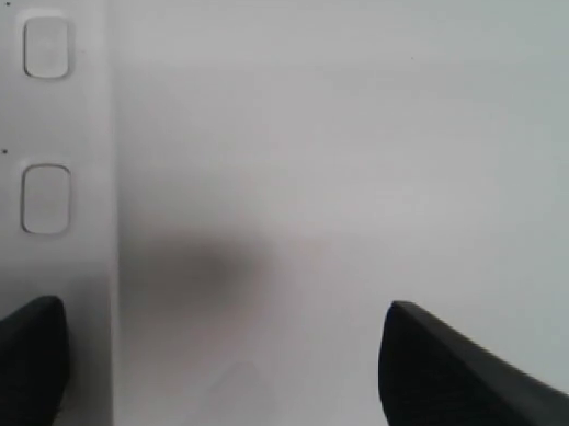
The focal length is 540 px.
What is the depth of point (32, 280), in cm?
12.4
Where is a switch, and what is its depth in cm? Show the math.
Pixel: (46, 188)
Edge pixels: (46, 164), (46, 233)
Size in pixels = 233 - 164 = 69 px
True size ~ 1.7 cm
Distance = focal length * true size / size in pixels = 540 * 1.7 / 69 = 13.3 cm
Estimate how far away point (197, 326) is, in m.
0.15
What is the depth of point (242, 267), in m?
0.16
